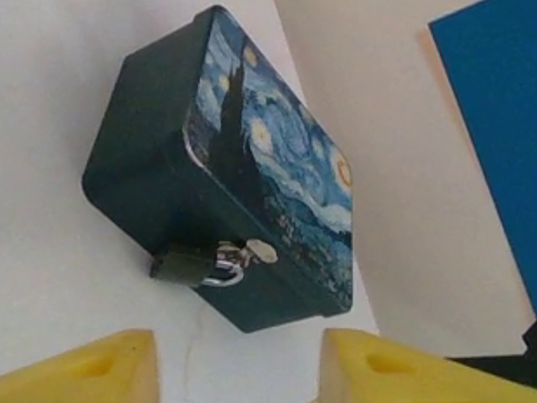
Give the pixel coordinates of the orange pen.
There isn't an orange pen in this view.
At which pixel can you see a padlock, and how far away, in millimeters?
223,264, 382 millimetres
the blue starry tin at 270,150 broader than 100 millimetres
yes
